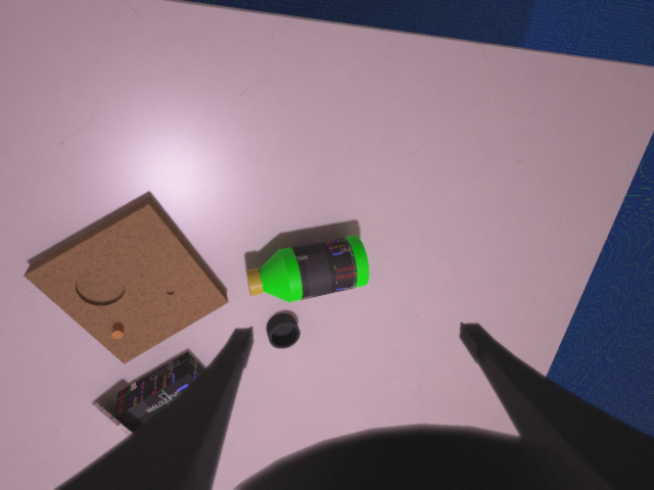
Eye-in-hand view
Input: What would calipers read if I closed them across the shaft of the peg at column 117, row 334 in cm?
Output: 1.1
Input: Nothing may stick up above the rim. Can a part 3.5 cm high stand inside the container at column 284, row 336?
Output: No
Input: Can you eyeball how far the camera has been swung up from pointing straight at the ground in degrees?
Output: 33
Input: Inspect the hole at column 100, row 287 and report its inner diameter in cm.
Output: 4.6
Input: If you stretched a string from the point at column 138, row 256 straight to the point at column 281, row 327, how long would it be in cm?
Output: 20.5
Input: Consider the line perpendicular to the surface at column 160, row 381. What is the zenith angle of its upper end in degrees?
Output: 90
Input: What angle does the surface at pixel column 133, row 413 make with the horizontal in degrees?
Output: 1
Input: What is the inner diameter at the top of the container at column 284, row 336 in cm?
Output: 3.5
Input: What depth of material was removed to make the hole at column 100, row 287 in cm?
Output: 0.6
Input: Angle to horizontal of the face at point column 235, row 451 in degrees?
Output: 0
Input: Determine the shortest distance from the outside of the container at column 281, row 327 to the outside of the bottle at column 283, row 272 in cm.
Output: 4.5
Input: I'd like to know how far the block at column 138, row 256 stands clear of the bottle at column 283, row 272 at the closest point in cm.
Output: 2.9
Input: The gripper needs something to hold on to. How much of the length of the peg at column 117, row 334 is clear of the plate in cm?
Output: 1.2
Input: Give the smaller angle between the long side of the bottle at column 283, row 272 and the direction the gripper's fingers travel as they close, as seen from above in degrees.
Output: 2
